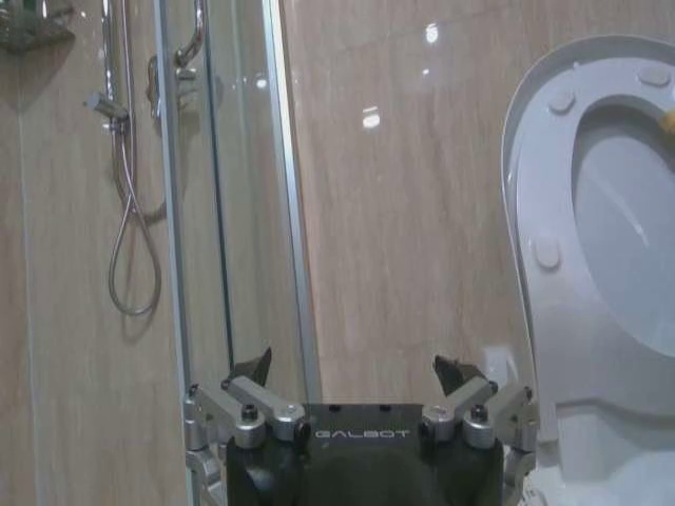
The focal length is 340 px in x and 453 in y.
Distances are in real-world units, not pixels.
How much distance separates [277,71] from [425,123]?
0.400 metres

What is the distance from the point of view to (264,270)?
26.94 inches

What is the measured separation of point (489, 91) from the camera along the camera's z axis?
843 millimetres

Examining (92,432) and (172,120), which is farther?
(92,432)

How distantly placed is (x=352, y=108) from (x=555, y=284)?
1.982 ft

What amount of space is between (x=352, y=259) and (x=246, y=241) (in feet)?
1.056

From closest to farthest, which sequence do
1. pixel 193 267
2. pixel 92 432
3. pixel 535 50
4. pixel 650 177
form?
pixel 193 267, pixel 650 177, pixel 535 50, pixel 92 432

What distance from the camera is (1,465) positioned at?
91.2 cm

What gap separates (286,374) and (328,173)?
393mm

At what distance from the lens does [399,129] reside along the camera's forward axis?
2.865 ft

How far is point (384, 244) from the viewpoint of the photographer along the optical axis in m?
0.843

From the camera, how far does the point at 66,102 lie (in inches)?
40.10

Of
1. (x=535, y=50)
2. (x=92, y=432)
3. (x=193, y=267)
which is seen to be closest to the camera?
(x=193, y=267)

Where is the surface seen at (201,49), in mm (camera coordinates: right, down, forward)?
(-211, -237, 519)

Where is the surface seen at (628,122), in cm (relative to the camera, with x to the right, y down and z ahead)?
(46.8, -16.1, 54.6)

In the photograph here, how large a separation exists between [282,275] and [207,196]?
1.074 ft

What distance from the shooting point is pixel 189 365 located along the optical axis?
43.6 centimetres

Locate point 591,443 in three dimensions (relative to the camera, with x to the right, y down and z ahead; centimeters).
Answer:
(34.2, 19.2, 45.7)

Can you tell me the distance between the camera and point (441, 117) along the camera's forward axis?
2.816ft

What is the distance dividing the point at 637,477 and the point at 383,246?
1.791 feet

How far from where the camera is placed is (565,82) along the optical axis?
1.867ft

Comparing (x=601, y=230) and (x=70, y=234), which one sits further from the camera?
(x=70, y=234)
